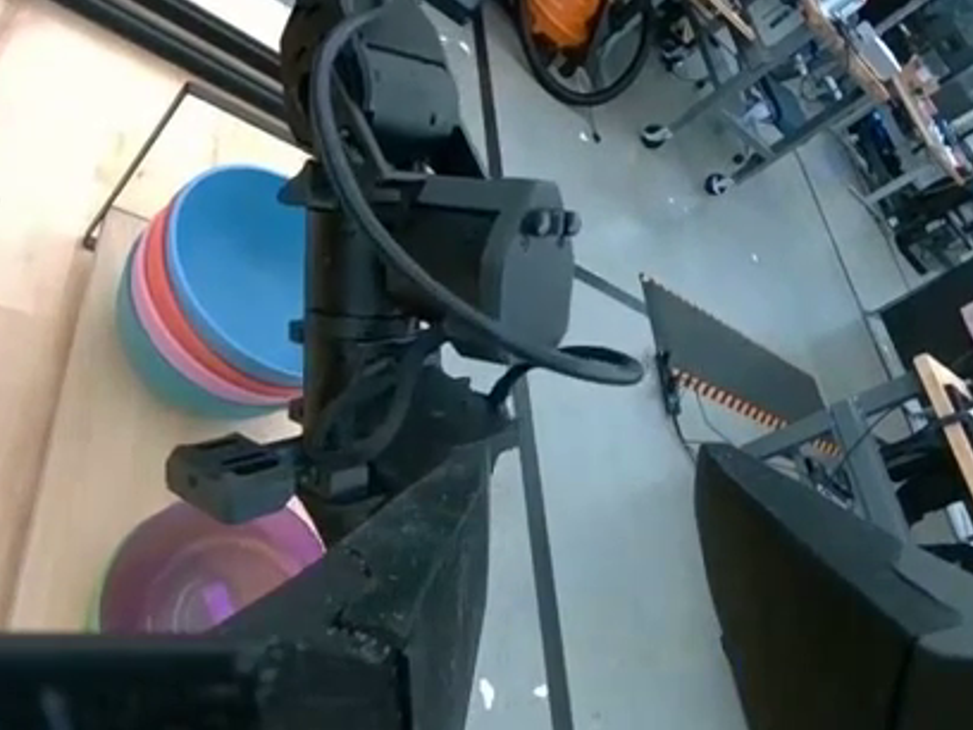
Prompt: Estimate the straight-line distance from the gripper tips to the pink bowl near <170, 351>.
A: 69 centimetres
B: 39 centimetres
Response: B

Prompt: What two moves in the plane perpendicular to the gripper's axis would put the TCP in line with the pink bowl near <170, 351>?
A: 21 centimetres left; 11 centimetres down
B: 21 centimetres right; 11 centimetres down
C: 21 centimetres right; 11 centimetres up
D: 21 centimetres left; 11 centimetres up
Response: A

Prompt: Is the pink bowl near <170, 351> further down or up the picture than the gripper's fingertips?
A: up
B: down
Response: A

